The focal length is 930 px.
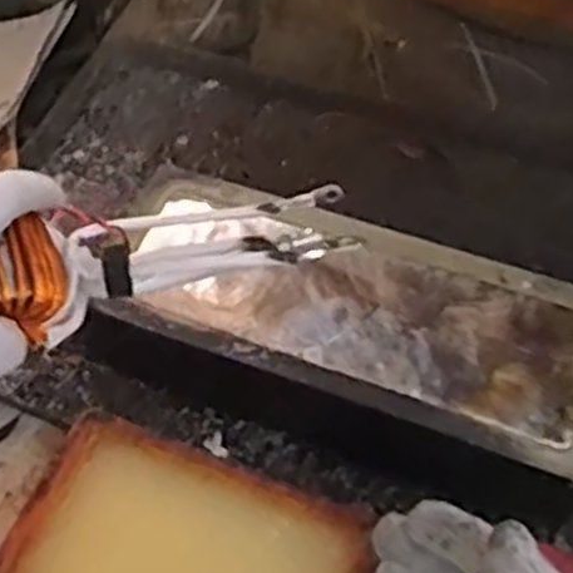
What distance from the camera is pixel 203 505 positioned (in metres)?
0.556

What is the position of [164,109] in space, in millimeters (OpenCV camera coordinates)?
(-114, -165, 859)

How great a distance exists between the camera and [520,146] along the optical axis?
0.855 metres

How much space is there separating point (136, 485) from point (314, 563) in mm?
118

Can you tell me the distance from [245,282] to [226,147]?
0.783 feet

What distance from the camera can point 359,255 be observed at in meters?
0.648

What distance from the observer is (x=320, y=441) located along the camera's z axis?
0.641 meters

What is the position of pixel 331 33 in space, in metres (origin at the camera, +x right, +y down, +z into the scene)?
(0.044, -0.256, 0.954)

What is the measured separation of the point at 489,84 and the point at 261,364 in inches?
18.14

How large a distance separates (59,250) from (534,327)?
31.8cm

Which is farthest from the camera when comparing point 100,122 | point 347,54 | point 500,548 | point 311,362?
point 347,54

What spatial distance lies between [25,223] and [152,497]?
19.9 cm

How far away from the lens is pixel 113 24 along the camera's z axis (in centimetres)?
95.2

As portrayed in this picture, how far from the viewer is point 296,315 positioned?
61.5 centimetres

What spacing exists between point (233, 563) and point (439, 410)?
0.154 meters

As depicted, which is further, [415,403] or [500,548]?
[415,403]

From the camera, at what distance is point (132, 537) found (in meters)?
0.551

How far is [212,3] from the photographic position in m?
0.979

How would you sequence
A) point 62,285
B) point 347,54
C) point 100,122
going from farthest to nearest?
point 347,54
point 100,122
point 62,285

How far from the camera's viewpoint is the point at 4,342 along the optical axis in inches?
16.15

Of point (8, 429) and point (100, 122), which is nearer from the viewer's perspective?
point (8, 429)

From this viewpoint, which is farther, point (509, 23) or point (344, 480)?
point (509, 23)

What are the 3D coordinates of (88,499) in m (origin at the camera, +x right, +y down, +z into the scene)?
(-0.122, 0.132, 0.562)
